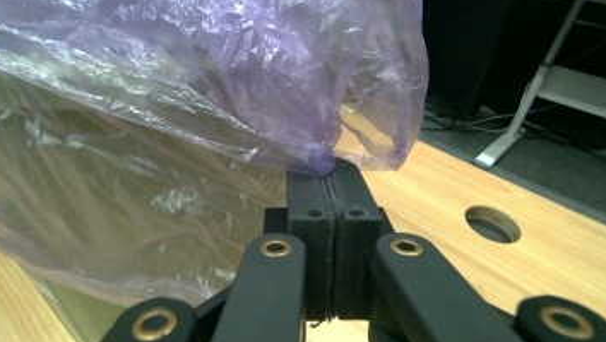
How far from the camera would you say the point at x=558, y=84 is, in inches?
Maybe 63.6 in.

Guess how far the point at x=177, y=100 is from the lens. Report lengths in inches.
The camera is 3.4 in from the point at x=177, y=100.

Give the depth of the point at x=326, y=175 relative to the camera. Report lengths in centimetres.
9.7 cm from the camera.

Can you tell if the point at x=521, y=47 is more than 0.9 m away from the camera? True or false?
True.

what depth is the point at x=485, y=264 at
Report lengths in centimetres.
I'd say 31.8 cm.

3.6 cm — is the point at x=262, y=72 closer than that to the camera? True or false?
False.

